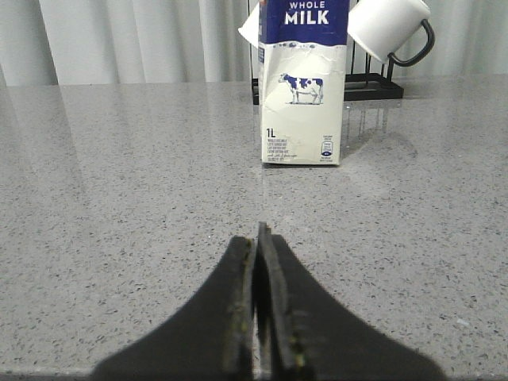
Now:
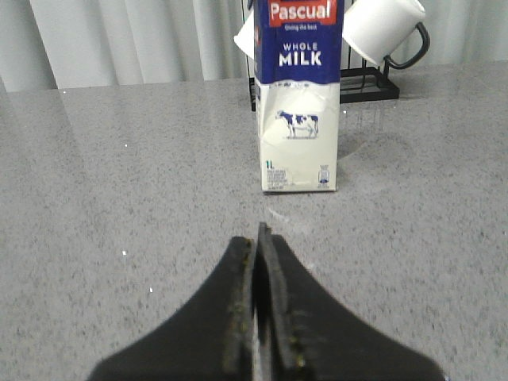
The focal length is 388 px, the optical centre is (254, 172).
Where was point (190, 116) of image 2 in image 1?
[190, 107]
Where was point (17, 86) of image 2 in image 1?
[17, 81]
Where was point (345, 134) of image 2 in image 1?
[349, 123]
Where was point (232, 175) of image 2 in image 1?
[230, 153]
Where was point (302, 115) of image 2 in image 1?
[307, 78]
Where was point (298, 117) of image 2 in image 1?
[302, 80]
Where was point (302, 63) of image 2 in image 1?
[309, 22]
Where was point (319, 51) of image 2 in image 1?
[326, 10]
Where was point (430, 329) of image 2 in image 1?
[445, 282]
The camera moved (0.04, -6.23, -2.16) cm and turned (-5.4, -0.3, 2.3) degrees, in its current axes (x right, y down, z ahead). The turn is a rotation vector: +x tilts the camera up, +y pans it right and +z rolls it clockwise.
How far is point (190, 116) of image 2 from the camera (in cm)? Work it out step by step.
In image 1: (190, 107)
Lens distortion: small
Corrected for the turn = (190, 107) rotated by (5.4, 0.3, -2.3) degrees = (187, 71)
Shift in y = 71 - 116 = -45 px
Pixels from centre = 71 - 172 = -101 px
Depth = (focal length * move down - pixels from centre * move ahead) / shift = (388 * (-6.23) - (-101) * (-2.16)) / (-45) = (-2417.24 - 218.16) / (-45) = -2635.4 / (-45) = 58.6 cm
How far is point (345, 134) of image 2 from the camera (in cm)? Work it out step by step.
In image 1: (349, 123)
Lens distortion: small
Corrected for the turn = (349, 123) rotated by (5.4, 0.3, -2.3) degrees = (350, 81)
Shift in y = 81 - 134 = -53 px
Pixels from centre = 81 - 172 = -91 px
Depth = (focal length * move down - pixels from centre * move ahead) / shift = (388 * (-6.23) - (-91) * (-2.16)) / (-53) = (-2417.24 - 196.56) / (-53) = -2613.8 / (-53) = 49.3 cm
